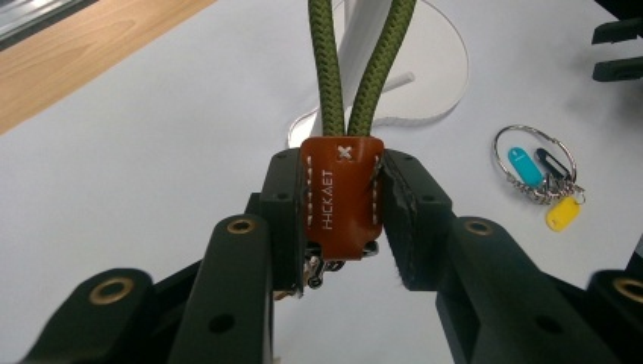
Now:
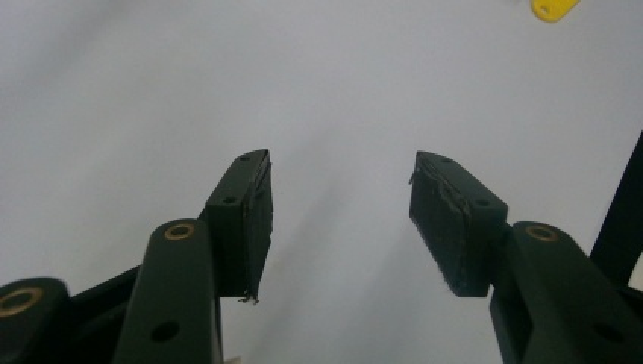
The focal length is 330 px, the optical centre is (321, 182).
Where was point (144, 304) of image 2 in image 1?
on the gripper
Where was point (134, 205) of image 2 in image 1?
[316, 336]
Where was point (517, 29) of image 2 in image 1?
[536, 231]
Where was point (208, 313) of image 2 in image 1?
on the gripper
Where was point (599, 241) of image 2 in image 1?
out of view
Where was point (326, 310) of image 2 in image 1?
out of view
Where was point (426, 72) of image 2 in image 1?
hidden
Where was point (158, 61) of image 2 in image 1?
hidden
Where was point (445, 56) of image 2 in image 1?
hidden
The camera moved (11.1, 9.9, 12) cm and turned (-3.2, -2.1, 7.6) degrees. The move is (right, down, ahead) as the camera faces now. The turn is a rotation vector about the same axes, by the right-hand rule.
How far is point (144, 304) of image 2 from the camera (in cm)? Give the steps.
Match in image 1: it moves with the camera, so can't triangulate
Depth ≈ 5.6 cm
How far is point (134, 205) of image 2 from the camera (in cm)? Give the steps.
Match in image 1: (316, 336)
Lens distortion: small
With the camera's turn undone = (316, 336) rotated by (3.2, 2.1, -7.6) degrees = (347, 313)
Shift in x = 347 - 134 = 213 px
Pixels from centre = 347 - 321 = 26 px
Depth = (focal length · move right - pixels from centre · move ahead) / shift = (330 · 11.1 - 26 · 12) / 213 = (3663 - 312) / 213 = 3351 / 213 = 15.7 cm
